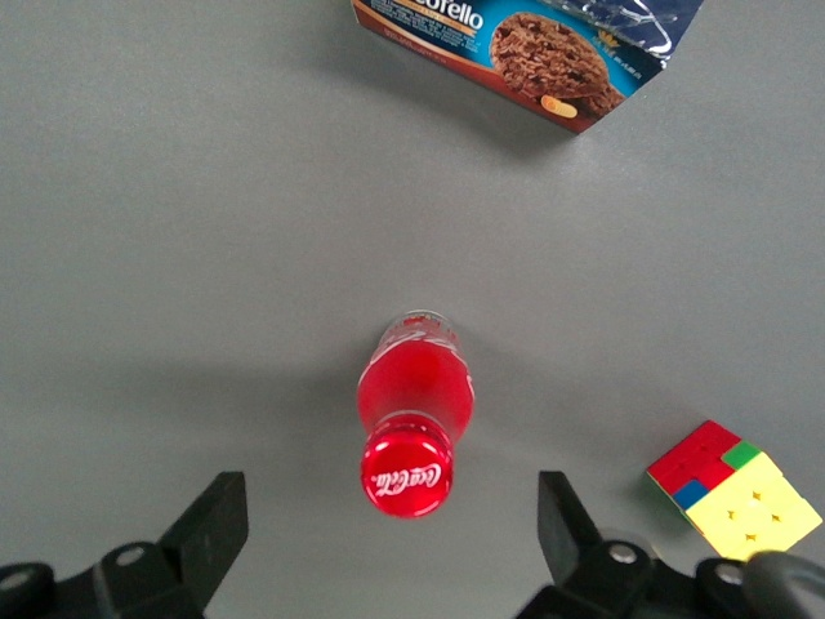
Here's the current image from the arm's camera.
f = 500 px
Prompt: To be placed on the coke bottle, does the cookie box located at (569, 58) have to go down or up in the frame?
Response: down

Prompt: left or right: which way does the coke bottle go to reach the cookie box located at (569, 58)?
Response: right

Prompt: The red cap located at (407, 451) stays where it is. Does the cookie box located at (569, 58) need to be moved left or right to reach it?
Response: left

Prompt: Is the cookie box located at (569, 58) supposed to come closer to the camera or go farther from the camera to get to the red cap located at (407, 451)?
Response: closer

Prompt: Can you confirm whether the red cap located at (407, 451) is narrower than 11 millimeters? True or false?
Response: false

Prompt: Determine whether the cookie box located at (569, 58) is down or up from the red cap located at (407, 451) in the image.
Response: up

